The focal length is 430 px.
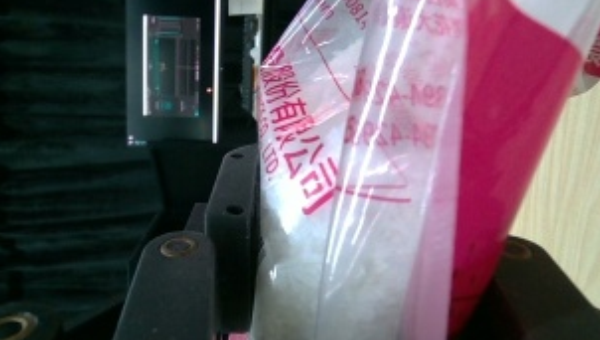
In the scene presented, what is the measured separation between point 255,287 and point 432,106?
44mm

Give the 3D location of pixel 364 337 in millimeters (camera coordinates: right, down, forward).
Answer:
(10, 26, 67)

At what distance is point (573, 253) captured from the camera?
0.834 ft

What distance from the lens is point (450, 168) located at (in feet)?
0.204

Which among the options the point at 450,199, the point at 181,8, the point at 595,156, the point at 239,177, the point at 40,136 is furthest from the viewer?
the point at 40,136

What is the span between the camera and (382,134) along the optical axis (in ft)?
0.214

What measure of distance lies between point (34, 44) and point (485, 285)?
2143 millimetres

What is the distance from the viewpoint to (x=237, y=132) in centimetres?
168.7

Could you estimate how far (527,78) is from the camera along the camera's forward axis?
2.43 inches

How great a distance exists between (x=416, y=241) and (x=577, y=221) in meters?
0.238

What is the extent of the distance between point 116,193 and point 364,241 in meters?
2.057

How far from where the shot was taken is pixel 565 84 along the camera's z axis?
63mm

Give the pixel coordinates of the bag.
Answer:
(368,193)

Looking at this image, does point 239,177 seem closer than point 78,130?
Yes

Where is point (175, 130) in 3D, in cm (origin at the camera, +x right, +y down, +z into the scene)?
(-48.3, -15.3, 167.3)

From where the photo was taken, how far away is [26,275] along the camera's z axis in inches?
77.19

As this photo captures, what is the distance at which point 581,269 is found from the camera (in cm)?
24.9
